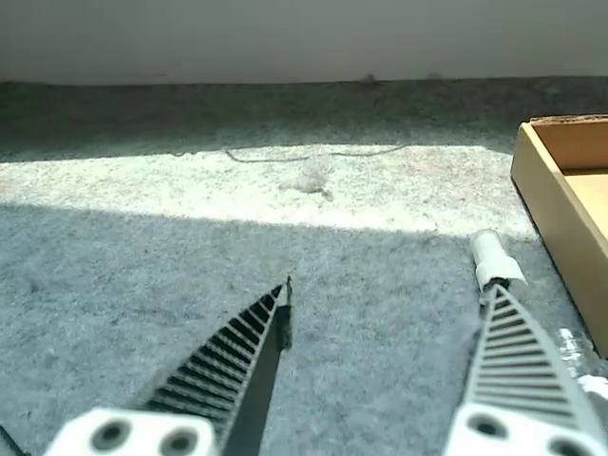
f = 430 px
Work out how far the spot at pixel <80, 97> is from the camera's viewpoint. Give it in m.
0.465
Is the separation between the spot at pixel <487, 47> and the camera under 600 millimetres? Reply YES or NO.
YES.
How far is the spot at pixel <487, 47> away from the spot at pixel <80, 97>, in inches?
16.4
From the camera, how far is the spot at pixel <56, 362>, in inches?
9.0
